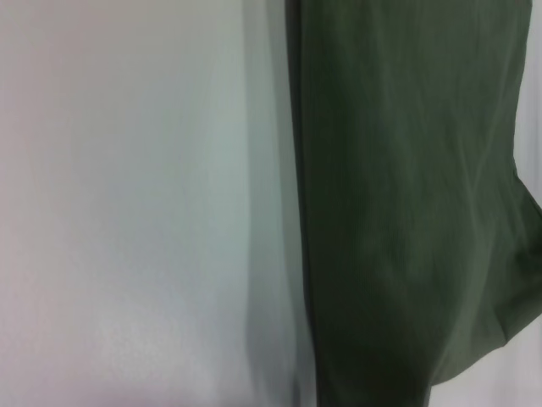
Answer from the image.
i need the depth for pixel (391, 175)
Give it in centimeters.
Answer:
18.8 cm
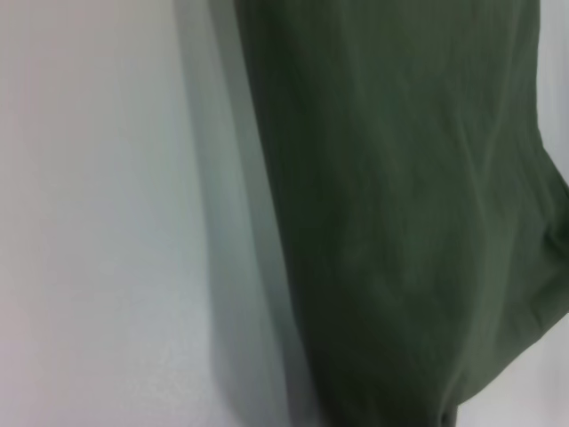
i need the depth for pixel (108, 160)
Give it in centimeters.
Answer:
13.1 cm
